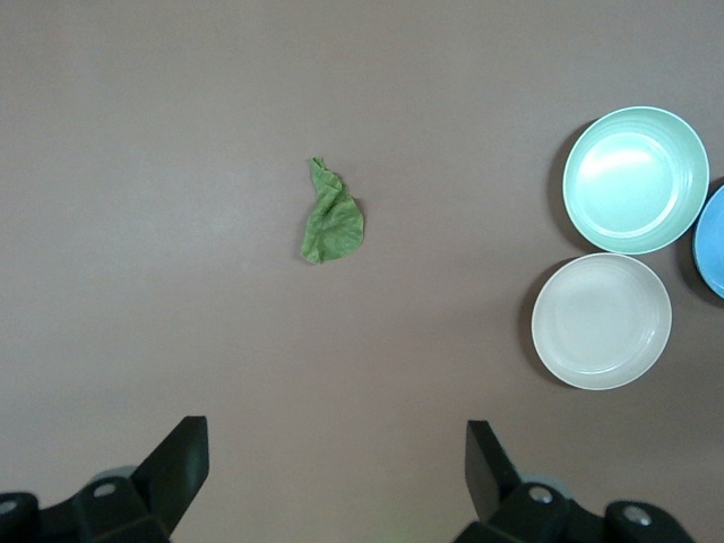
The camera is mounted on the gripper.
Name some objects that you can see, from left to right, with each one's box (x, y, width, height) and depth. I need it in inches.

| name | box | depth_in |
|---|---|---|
| green leaf | [301, 157, 63, 107] | 24.1 |
| white plate | [532, 253, 140, 137] | 24.8 |
| mint green plate | [563, 106, 146, 149] | 23.9 |

